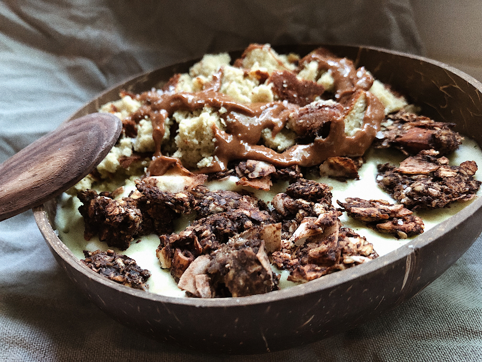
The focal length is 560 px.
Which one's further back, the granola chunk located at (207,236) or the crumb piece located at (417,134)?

the crumb piece

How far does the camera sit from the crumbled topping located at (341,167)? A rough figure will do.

183 millimeters

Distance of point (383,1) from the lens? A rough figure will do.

240 millimeters

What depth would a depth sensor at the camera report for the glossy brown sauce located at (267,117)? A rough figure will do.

191 millimeters

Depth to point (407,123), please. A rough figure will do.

193 millimeters

